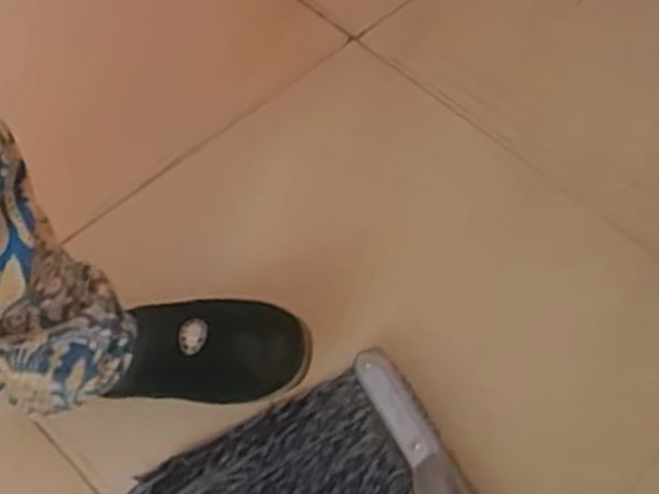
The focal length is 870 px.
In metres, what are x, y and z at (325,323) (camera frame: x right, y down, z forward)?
(-0.005, 0.087, 0.990)

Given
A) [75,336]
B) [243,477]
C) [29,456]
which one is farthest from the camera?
[29,456]

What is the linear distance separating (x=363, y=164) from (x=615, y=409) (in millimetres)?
392

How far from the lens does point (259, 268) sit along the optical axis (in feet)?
3.292

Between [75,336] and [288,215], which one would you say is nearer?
[75,336]

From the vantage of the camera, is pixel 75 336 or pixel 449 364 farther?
pixel 449 364

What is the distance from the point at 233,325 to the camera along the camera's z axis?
0.812 metres

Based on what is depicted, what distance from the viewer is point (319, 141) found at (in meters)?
1.041

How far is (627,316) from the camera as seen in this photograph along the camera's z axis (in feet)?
3.152

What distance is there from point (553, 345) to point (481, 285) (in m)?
0.103

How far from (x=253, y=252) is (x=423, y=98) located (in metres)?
0.291

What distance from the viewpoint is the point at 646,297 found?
0.964 metres

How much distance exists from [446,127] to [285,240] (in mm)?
247

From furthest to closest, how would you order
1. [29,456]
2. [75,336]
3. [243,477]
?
[29,456] > [243,477] > [75,336]

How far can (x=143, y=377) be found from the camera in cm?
83.3

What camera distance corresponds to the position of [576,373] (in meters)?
0.953

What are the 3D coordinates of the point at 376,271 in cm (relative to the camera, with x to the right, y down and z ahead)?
(5.4, 2.8, 100.7)

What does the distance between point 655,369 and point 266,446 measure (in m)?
0.427

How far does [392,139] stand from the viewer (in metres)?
1.049

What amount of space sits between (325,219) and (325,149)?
0.086 meters

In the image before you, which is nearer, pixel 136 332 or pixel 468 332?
pixel 136 332

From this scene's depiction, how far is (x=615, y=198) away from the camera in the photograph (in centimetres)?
102.2

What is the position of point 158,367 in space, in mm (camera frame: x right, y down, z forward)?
(-161, 114, 827)
